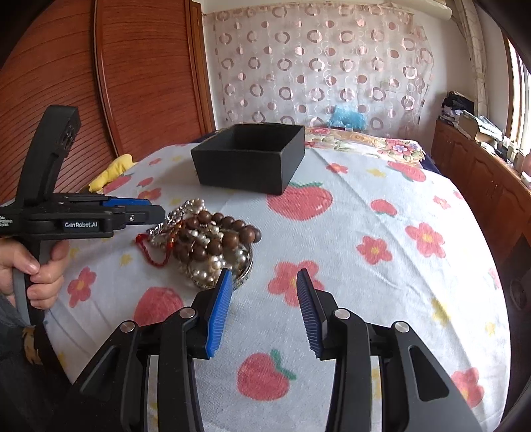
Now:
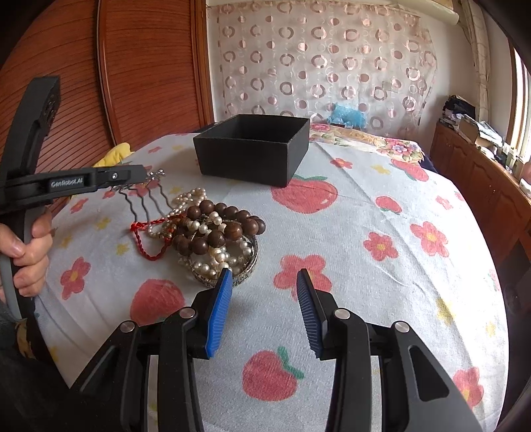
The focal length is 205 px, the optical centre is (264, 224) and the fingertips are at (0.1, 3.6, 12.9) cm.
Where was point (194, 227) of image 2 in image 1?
[193, 237]
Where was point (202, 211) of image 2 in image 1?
[200, 222]
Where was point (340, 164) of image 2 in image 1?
[335, 169]
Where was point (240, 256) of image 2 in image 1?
[236, 263]
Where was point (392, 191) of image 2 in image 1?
[387, 194]
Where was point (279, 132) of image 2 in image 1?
[272, 142]
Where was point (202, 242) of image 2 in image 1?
[201, 250]
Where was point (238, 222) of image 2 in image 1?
[235, 231]
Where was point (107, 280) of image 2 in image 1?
[111, 289]
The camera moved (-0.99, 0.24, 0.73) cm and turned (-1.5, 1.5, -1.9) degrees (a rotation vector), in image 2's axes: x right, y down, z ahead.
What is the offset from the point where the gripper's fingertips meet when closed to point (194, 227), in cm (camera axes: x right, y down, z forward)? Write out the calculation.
Same point in image 1: (193, 237)
Lens distortion: small
With the camera's turn undone = (193, 237) rotated by (1.5, -1.5, 1.9) degrees = (187, 229)
Shift in x = 187 − 194 = -7 px, too small to triangulate
Estimated depth ≈ 16.2 cm
Right of the camera ≈ -5.8 cm
Down from the camera ≈ 0.3 cm
Offset = (right, down, depth) − fingertips = (-5.8, 0.3, 16.2) − (0.1, 3.6, 12.9) = (-5.9, -3.3, 3.3) cm
Is that point where the fingertips would close? no
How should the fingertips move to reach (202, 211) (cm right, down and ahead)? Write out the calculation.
Same point in image 1: (200, 222)
Lens distortion: small
With the camera's turn undone = (200, 222) rotated by (1.5, -1.5, 1.9) degrees = (194, 214)
Shift in x = 194 − 202 = -8 px, too small to triangulate
Estimated depth ≈ 18.8 cm
Right of the camera ≈ -5.9 cm
Down from the camera ≈ -1.2 cm
Offset = (right, down, depth) − fingertips = (-5.9, -1.2, 18.8) − (0.1, 3.6, 12.9) = (-6.0, -4.8, 5.9) cm
Is that point where the fingertips would close? no
